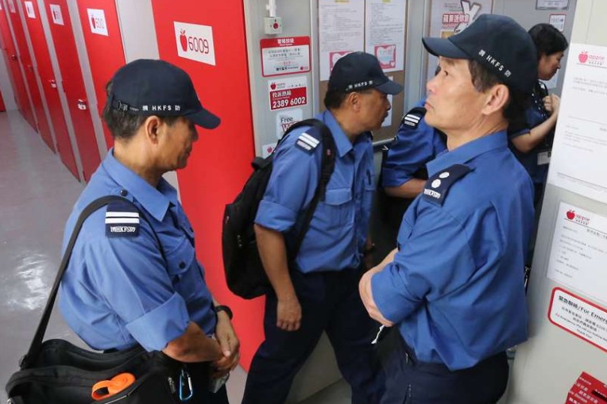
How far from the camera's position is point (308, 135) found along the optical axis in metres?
1.70

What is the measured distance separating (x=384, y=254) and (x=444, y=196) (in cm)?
151

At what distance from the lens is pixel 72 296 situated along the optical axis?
128 centimetres

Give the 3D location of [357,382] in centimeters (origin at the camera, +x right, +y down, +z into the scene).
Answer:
(27, 88, 231)

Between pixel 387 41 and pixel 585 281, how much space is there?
150cm

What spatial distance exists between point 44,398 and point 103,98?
3.11 meters

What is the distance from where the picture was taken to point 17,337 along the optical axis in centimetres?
315

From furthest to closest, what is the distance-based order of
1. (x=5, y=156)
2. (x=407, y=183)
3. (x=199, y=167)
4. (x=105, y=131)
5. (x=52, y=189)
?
(x=5, y=156) > (x=52, y=189) > (x=105, y=131) > (x=199, y=167) > (x=407, y=183)

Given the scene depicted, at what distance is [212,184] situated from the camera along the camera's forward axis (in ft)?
8.40

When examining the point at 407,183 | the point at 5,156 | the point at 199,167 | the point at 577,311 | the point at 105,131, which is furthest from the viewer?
the point at 5,156

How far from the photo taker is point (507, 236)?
112 cm

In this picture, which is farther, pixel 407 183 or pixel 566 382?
pixel 407 183

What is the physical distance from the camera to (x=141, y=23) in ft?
9.40

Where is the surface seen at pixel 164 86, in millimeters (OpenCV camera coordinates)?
(-373, -315, 1270)

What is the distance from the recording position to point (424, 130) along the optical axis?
2.03 meters

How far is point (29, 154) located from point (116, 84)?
20.6ft

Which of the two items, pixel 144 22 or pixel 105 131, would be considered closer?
pixel 144 22

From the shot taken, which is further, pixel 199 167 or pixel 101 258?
pixel 199 167

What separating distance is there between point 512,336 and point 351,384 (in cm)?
130

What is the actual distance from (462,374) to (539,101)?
5.46ft

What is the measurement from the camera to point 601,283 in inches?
40.5

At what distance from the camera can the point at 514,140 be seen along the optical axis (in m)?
2.27

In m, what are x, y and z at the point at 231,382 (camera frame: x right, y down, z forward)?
(-0.39, 1.00, 2.67)
